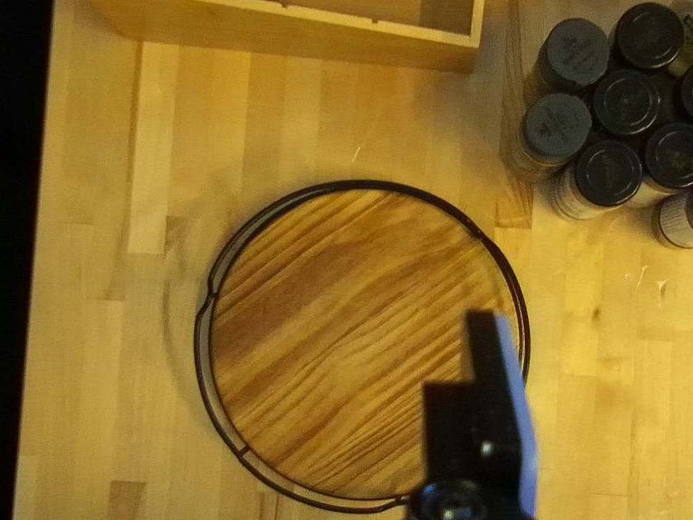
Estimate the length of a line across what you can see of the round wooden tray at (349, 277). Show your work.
Real size ≈ 24.4 cm
Opposite edges: (237, 456), (460, 212)
Size in pixels = sqrt((460 - 237)^2 + (456 - 212)^2) = 331 px
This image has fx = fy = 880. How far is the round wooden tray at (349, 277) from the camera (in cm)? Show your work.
Distance = focal length * real size / size in pixels = 880 * 24.4 / 331 = 64.9 cm
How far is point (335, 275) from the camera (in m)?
0.65
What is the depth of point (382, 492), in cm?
64.5
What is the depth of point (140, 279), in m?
0.68
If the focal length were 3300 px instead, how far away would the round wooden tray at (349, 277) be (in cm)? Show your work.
Distance = focal length * real size / size in pixels = 3300 * 24.4 / 331 = 243.3 cm
